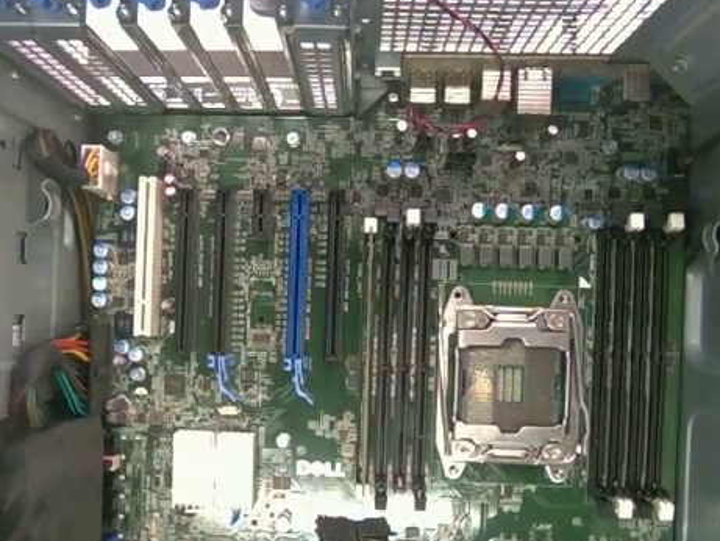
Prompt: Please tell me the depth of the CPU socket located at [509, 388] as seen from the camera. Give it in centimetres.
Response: The camera is 33.1cm from the CPU socket located at [509, 388].

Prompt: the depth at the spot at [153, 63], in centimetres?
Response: Approximately 27.5cm.

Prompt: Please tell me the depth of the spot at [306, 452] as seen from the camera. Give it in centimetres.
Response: Roughly 33.1cm from the viewpoint.

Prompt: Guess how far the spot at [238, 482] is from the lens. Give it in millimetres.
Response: Looks like 323mm.

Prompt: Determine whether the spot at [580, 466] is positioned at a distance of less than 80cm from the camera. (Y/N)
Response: Y

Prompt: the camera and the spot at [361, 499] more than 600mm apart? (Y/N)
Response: N

